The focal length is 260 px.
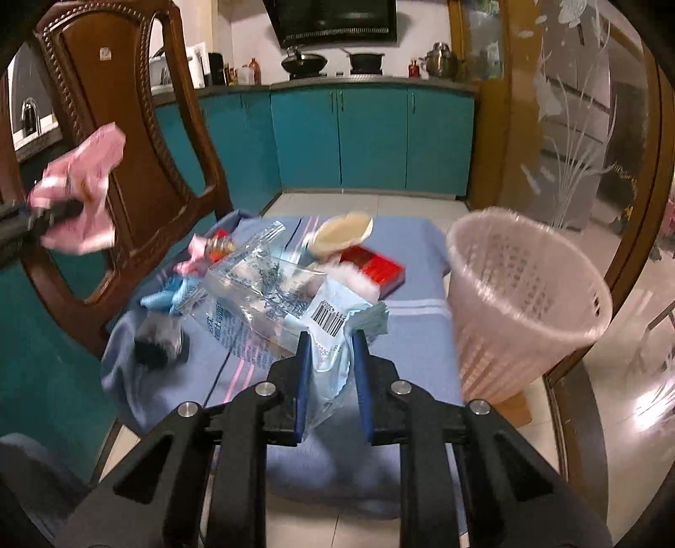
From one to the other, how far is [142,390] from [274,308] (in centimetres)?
24.1

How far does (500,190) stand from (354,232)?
111.5 cm

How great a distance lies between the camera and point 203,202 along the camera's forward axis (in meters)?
0.41

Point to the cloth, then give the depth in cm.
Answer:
(418, 329), 27.0 cm

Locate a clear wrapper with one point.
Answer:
[270, 294]

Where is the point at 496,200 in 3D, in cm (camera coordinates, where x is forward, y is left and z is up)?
(109.3, -81.9, 38.2)

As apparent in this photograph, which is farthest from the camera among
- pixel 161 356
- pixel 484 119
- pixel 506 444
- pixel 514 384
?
pixel 484 119

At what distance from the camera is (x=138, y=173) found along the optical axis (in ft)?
0.89

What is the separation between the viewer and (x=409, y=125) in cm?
131.9

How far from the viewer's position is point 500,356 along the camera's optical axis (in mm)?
257

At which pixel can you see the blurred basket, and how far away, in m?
(527, 303), 0.384 m

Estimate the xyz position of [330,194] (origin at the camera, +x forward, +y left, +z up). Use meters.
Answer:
(1.706, 0.030, 0.558)

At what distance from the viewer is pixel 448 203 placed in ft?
5.07

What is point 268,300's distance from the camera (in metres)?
0.13

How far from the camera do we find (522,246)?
370 mm

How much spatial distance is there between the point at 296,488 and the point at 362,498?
0.05 meters

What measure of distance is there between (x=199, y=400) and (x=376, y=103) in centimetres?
159.8

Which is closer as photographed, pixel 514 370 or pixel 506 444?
pixel 506 444

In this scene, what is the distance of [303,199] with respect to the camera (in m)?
1.68

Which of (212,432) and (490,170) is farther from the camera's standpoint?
(490,170)
